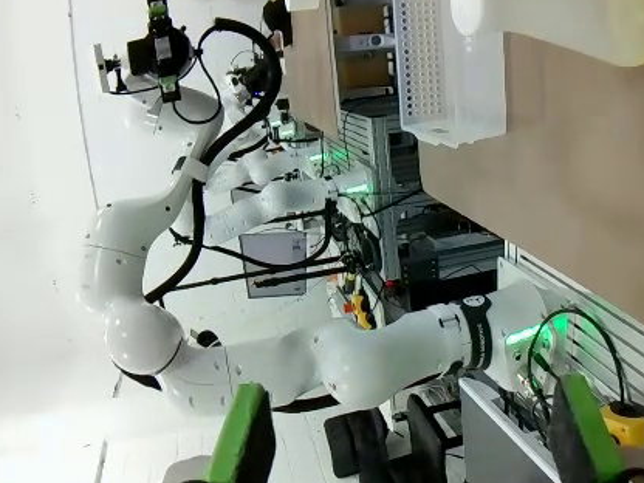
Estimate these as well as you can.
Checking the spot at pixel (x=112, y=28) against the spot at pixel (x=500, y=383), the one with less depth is the spot at pixel (x=500, y=383).
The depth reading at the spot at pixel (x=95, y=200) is 3.6 m.
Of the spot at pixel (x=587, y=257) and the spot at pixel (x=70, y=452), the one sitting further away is the spot at pixel (x=70, y=452).
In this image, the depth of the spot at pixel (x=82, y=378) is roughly 3.6 m.
